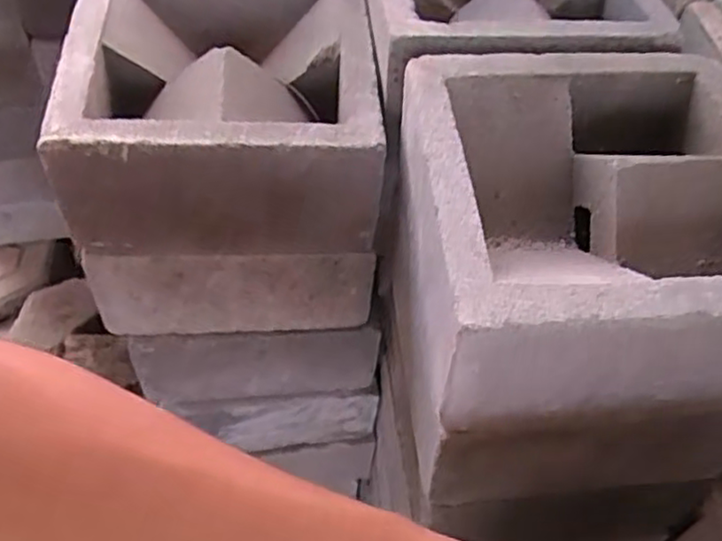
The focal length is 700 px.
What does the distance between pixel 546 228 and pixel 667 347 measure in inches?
4.68

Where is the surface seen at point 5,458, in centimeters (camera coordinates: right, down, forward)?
(-13.0, 6.9, 26.7)

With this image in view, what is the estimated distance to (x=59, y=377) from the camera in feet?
0.929

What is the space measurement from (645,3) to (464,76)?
0.190 meters

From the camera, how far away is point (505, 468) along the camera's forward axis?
0.415 metres

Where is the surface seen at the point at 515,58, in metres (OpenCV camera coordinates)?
(0.095, -0.130, 0.420)

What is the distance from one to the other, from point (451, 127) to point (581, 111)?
11.4cm

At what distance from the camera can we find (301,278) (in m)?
0.516

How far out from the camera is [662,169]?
1.196 feet

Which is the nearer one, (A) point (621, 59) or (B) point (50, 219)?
(A) point (621, 59)

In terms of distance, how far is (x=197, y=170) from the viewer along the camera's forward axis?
1.412 feet

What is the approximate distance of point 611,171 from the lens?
1.199 ft

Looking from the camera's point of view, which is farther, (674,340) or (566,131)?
(566,131)

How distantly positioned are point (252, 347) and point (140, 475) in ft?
1.009

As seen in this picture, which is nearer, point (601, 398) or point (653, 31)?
point (601, 398)

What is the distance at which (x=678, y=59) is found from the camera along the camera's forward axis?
42.5cm

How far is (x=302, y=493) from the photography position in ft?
0.938

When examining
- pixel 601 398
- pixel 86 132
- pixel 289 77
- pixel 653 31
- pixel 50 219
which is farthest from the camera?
pixel 50 219

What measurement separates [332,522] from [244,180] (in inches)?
9.17

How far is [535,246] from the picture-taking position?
41.0cm

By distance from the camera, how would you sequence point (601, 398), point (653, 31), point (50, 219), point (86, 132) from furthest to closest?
point (50, 219)
point (653, 31)
point (86, 132)
point (601, 398)

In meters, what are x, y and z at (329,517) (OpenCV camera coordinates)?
(-0.012, 0.098, 0.280)

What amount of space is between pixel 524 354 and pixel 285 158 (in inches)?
7.74
